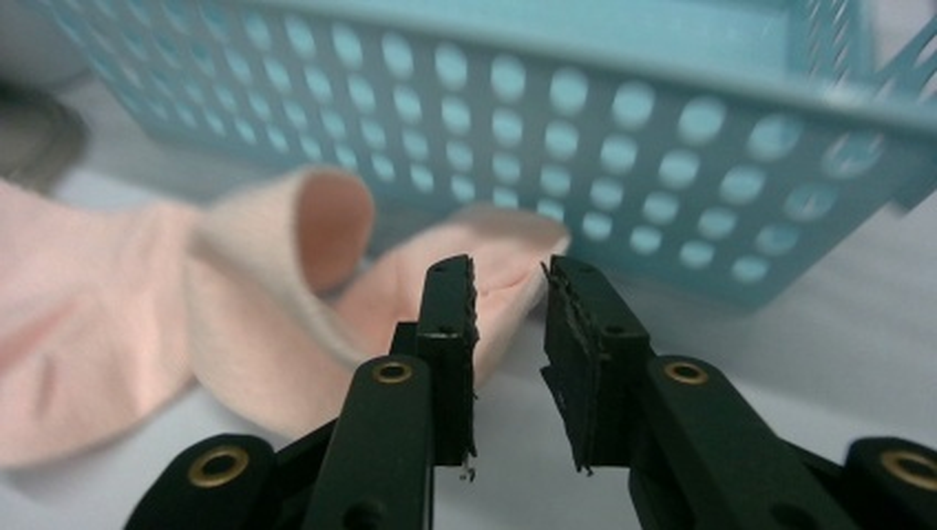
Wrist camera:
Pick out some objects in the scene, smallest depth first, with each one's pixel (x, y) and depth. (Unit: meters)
blue plastic basket: [721, 149]; 0.108 m
pink cloth: [104, 319]; 0.165 m

